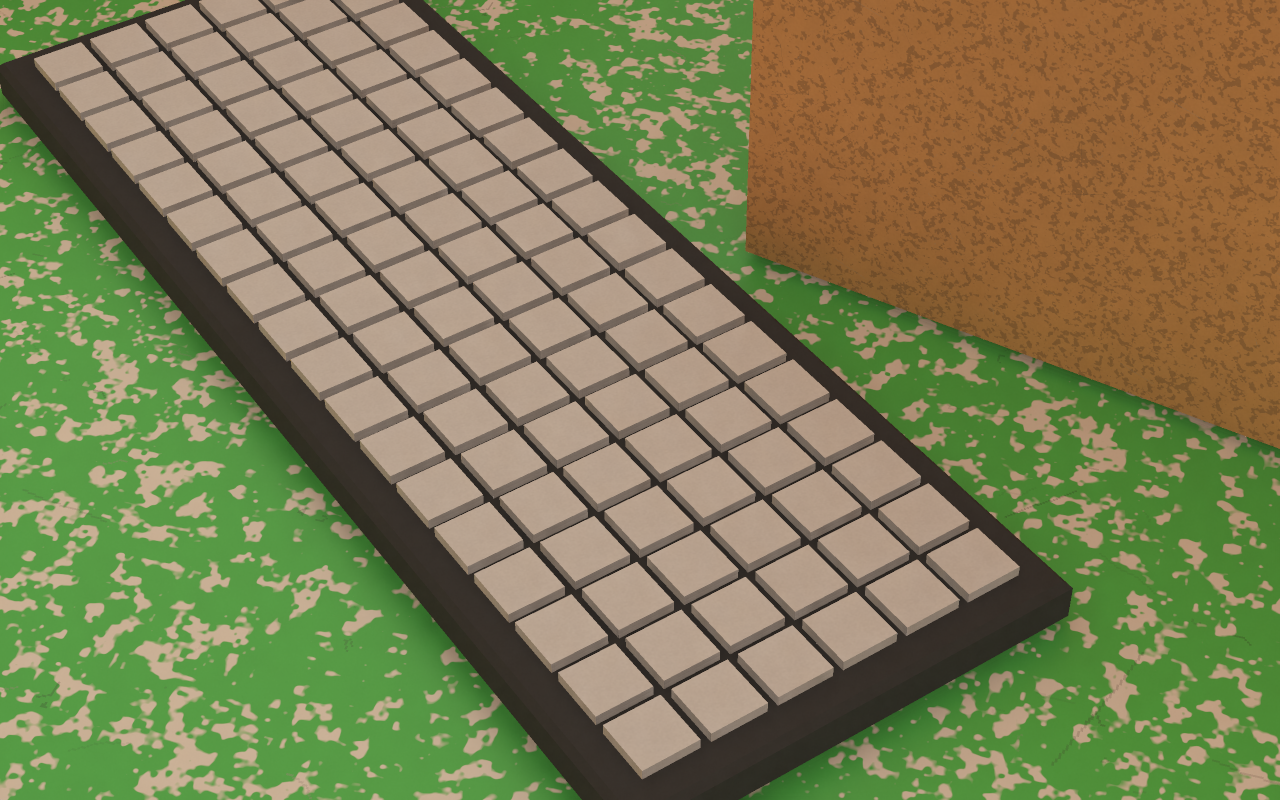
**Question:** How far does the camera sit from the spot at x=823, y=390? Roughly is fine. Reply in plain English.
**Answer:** Around 62 cm.

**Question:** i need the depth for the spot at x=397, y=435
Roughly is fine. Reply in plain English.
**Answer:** Roughly 61 cm.

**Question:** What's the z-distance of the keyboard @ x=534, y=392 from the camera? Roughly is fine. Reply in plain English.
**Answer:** Its depth is about 62 cm.

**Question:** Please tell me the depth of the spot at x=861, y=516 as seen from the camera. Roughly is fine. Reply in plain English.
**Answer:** I'd estimate 59 cm.

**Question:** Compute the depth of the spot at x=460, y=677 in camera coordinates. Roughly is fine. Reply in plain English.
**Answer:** It's roughly 57 cm from the lens.

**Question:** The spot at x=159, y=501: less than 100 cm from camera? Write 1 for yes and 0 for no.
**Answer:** 1

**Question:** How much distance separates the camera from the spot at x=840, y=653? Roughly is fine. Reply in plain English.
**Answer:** About 55 cm.

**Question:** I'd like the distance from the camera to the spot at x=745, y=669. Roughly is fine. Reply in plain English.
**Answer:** Depth: 55 cm.

